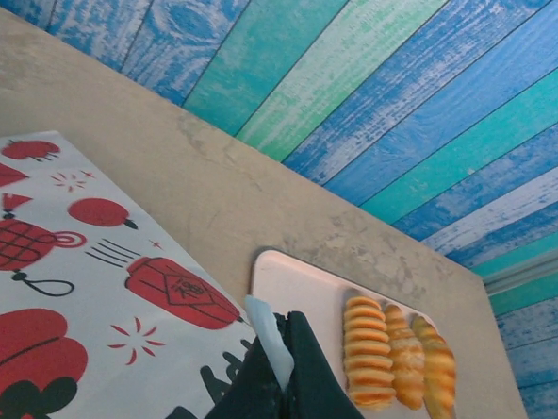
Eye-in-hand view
How far is pixel (419, 344) from where the picture was taken in cm? -> 52.2 centimetres.
From pixel (419, 344), how far is pixel (84, 74) in cm? -> 57.8 centimetres.
Tell me the distance from the camera to pixel (41, 30). Measure in cm. -> 45.2 centimetres.
What's the depth to pixel (305, 23) in cm? -> 46.1 centimetres.
